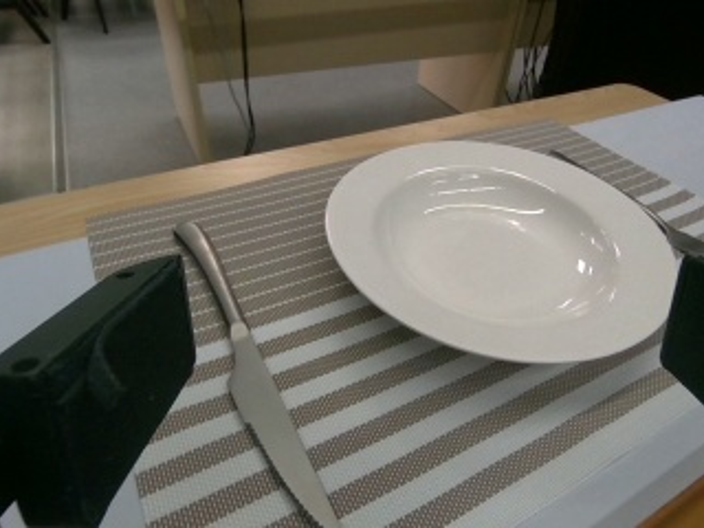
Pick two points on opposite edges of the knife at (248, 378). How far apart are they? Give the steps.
Actual size ≈ 1.9 cm
Edge pixels: (230, 387), (266, 371)
Size in the image = √((266 − 230)² + (387 − 371)²) = 39 px
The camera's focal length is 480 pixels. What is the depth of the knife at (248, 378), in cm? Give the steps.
Distance from the camera = focal length × actual size / size in the image = 480 × 1.9 / 39 = 23.4 cm
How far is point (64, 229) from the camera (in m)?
0.35
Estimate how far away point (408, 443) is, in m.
0.22
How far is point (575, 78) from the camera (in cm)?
147.3
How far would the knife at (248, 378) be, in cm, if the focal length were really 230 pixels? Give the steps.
Distance from the camera = focal length × actual size / size in the image = 230 × 1.9 / 39 = 11.2 cm
